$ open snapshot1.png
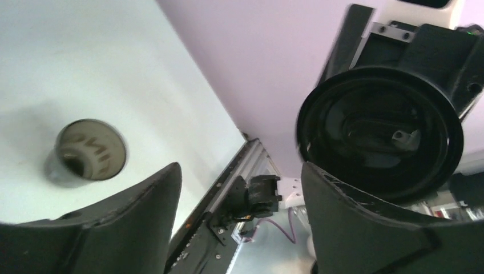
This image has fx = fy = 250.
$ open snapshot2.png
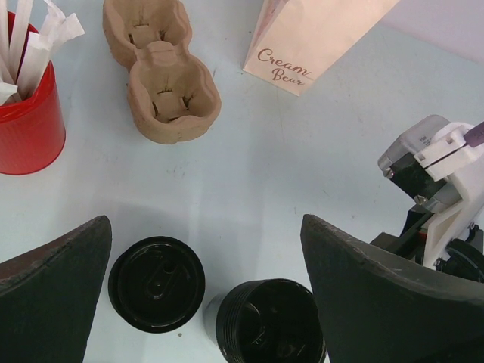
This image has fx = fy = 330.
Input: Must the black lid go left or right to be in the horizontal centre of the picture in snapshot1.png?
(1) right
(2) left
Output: 2
